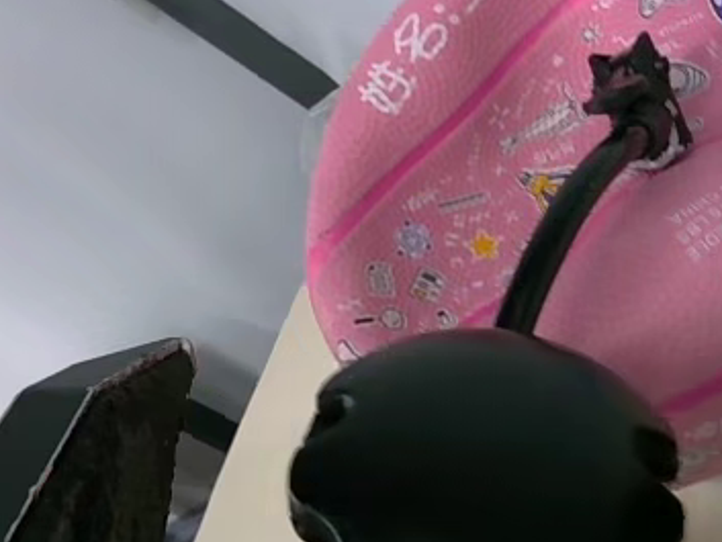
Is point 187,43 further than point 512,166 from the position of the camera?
Yes

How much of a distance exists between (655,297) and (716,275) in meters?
0.013

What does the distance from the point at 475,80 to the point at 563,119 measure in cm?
2.4

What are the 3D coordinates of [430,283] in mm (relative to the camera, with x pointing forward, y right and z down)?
(211, 18, 3)

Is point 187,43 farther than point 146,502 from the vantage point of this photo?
Yes

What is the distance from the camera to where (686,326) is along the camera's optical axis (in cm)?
16.1

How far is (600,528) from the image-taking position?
0.074 meters

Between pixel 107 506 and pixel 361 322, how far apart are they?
15.2cm

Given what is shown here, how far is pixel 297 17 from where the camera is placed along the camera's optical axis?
0.949 m

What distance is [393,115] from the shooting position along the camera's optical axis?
20.5 cm

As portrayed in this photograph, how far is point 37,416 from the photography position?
69 mm

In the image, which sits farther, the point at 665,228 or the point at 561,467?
the point at 665,228

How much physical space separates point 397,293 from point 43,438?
6.13 inches

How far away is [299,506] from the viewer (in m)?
0.081

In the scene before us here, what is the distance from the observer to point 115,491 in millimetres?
75

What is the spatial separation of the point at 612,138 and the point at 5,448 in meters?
0.132

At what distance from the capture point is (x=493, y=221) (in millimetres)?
202

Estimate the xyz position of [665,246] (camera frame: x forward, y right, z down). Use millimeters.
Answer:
(168, 64, -5)

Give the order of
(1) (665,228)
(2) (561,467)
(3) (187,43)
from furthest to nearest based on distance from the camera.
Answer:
(3) (187,43)
(1) (665,228)
(2) (561,467)

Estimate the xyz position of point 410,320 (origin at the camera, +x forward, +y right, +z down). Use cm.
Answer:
(21.6, 1.3, 1.3)

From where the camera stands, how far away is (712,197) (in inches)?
6.63

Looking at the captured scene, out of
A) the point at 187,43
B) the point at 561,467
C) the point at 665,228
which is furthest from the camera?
the point at 187,43

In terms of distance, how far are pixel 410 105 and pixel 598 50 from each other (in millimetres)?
47
